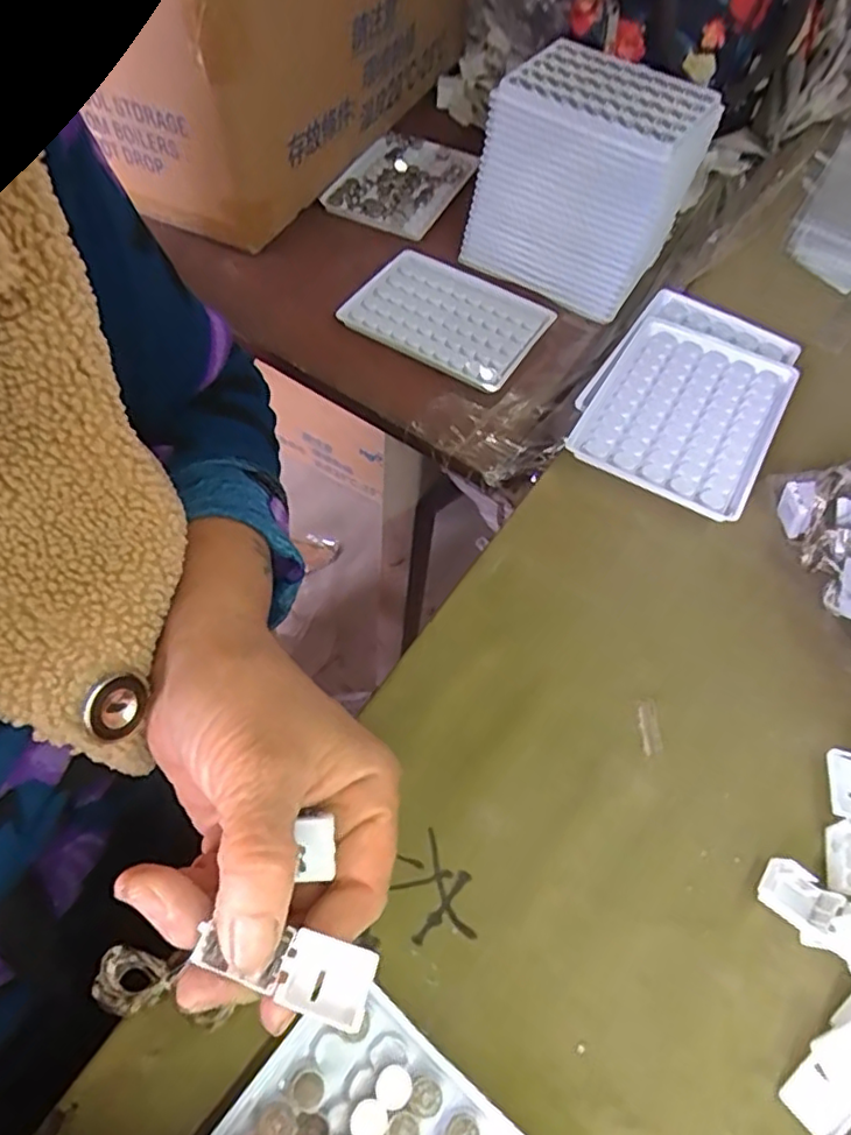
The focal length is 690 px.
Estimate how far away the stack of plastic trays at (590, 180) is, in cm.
48.0
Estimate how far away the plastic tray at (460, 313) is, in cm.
48.4
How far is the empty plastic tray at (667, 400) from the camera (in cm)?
38.3
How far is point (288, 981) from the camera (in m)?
0.188
